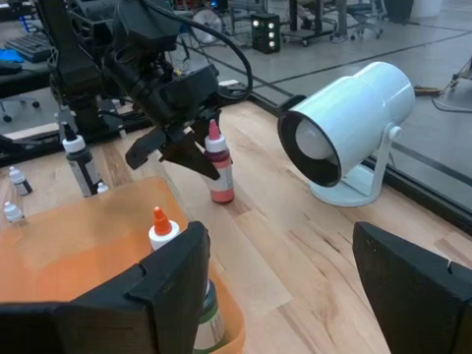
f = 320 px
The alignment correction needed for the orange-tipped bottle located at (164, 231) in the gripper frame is 7.6 cm to the left and 6.5 cm down.
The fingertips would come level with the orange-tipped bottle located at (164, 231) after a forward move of 11.4 cm.
